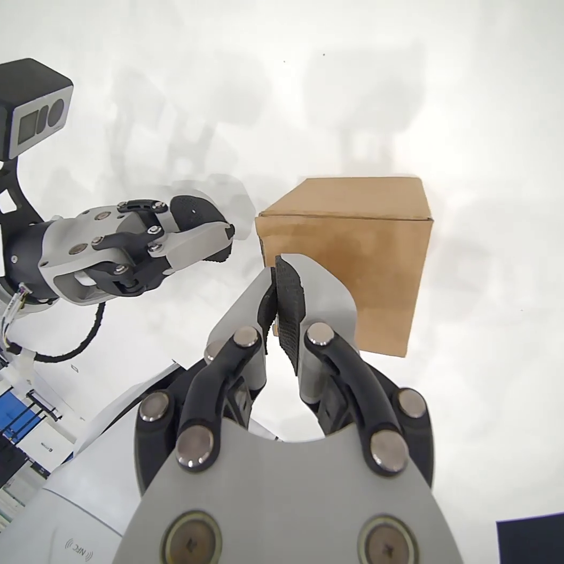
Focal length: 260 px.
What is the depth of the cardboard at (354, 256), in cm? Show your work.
Real size ≈ 8.4 cm
Edges: (259, 237), (422, 270)
Size in the image = √((422 − 259)² + (270 − 237)²) = 166 px
Distance from the camera = focal length × real size / size in the image = 260 × 8.4 / 166 = 13.2 cm
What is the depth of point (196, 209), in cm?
18.3
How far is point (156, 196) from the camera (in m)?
0.257
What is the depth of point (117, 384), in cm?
229.5
